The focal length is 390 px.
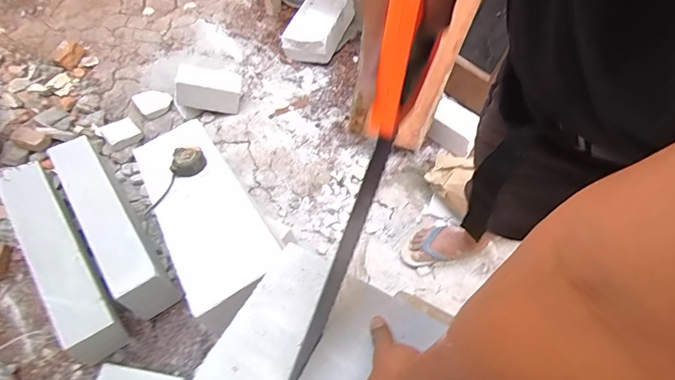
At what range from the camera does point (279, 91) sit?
4.856 ft

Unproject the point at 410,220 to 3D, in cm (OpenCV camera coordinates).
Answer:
(23.7, 10.1, 127.2)

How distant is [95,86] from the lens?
1.467 meters

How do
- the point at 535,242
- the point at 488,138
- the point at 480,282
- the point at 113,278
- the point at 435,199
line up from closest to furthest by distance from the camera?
1. the point at 535,242
2. the point at 488,138
3. the point at 113,278
4. the point at 480,282
5. the point at 435,199

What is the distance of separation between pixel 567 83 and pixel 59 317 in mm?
1011

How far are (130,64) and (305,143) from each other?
781 millimetres

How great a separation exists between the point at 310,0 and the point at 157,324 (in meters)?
1.355

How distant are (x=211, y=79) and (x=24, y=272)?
819 millimetres

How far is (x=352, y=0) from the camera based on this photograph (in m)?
1.614

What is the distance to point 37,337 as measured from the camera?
1.026 m

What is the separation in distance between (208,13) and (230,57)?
0.380m

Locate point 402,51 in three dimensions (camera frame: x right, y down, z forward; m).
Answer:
(0.049, -0.104, 0.293)

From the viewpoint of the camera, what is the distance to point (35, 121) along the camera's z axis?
1.366 m

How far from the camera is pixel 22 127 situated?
133.4 cm

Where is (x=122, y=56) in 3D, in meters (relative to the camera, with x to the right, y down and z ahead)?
(-0.852, -0.531, 1.554)

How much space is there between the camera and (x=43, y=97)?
56.75 inches

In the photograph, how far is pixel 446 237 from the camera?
117.4 cm

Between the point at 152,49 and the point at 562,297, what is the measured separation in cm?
180.3

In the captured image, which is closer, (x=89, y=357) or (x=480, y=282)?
(x=89, y=357)

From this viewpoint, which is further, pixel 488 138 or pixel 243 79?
pixel 243 79

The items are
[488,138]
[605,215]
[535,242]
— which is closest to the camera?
[605,215]

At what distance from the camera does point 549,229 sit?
159mm
